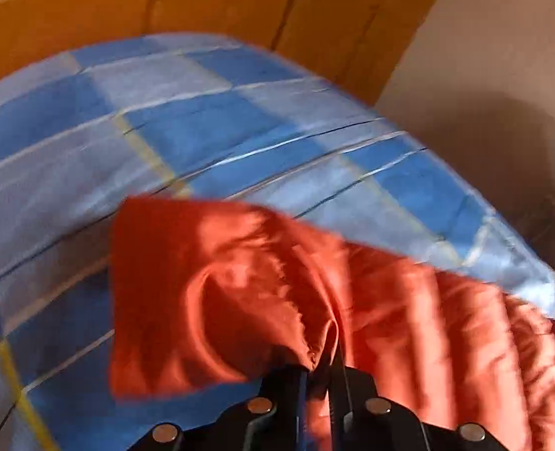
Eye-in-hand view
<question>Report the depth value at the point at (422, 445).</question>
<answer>2 inches.</answer>
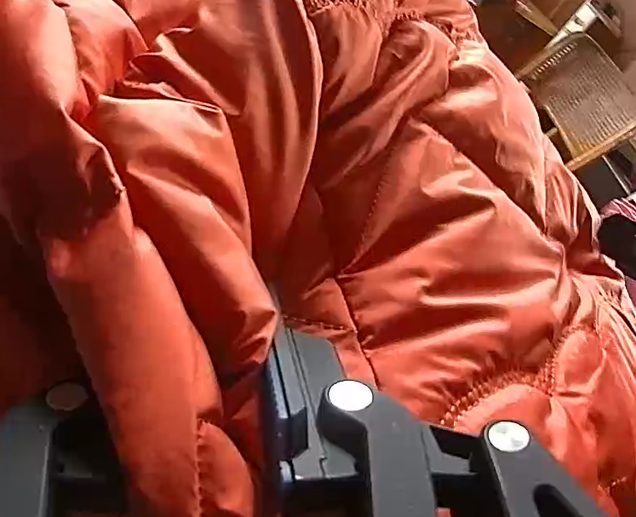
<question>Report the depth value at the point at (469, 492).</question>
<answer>3 inches.</answer>
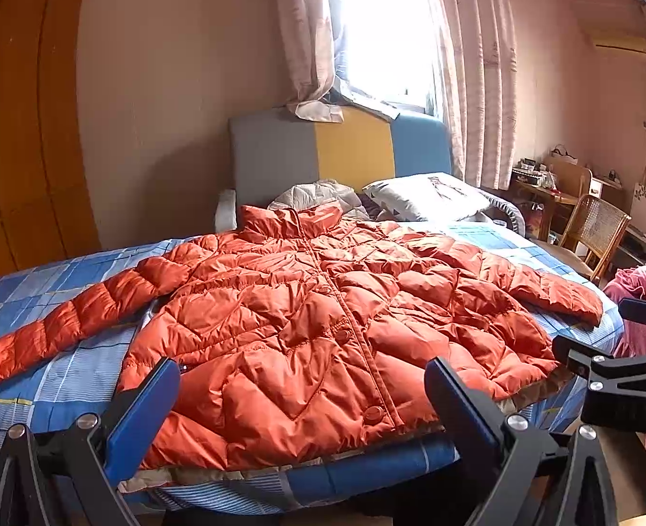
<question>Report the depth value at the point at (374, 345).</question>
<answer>11 inches.</answer>
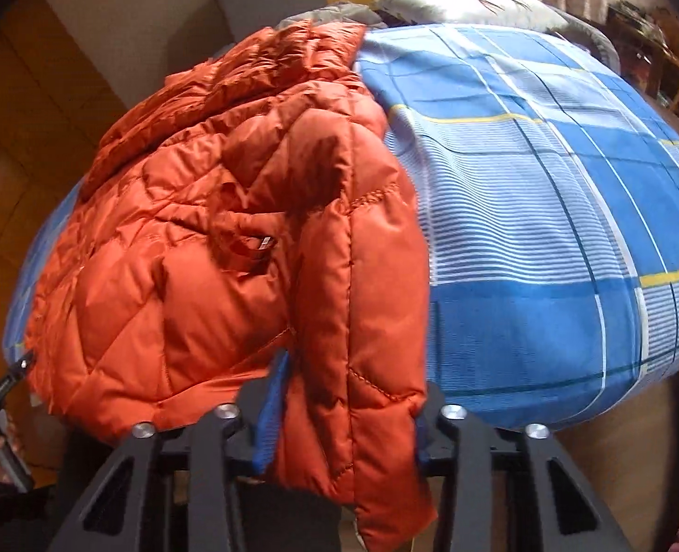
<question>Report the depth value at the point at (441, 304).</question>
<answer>5 inches.</answer>
